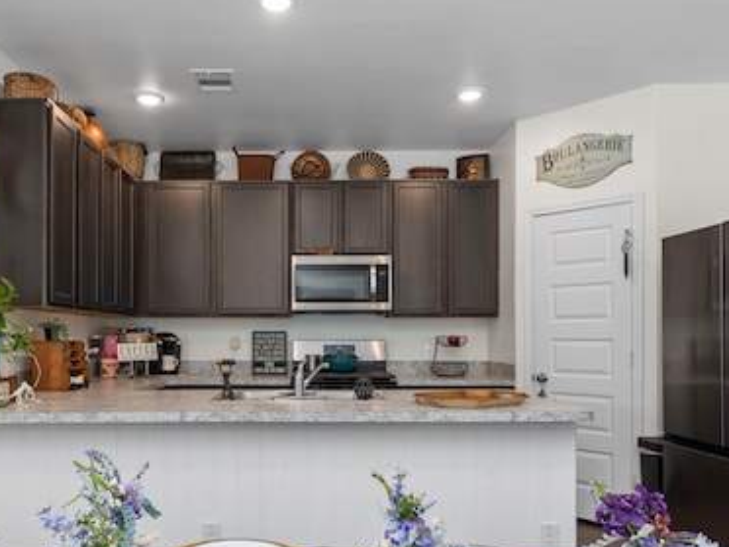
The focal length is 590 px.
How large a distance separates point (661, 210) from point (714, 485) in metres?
1.55

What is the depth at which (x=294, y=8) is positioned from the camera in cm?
264

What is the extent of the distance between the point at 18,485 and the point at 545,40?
3.04 meters

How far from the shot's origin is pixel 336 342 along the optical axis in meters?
4.52

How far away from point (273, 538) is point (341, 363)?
2.13 metres

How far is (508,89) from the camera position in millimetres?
3653

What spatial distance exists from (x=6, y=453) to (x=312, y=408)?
3.85ft

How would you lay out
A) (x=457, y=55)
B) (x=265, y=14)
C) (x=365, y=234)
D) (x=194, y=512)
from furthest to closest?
(x=365, y=234)
(x=457, y=55)
(x=265, y=14)
(x=194, y=512)

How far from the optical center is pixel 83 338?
3769mm

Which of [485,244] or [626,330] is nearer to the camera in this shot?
[626,330]

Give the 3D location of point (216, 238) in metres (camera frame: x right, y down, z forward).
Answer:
(-1.07, -0.25, 4.21)

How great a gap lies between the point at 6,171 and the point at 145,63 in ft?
3.00

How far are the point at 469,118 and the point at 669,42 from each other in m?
1.20

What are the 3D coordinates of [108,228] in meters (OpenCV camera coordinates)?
(-1.53, -0.27, 3.42)

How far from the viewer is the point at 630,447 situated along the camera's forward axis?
3.62 meters

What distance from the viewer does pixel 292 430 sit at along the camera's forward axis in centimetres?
219

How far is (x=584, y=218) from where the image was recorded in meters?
3.91

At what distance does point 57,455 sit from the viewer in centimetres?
208

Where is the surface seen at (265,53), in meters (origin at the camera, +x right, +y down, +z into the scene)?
(-0.50, -1.08, 3.02)

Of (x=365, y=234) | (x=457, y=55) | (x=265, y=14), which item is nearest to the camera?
(x=265, y=14)

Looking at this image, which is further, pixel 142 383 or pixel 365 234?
pixel 365 234

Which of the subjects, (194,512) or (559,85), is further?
(559,85)

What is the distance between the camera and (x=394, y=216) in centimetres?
436
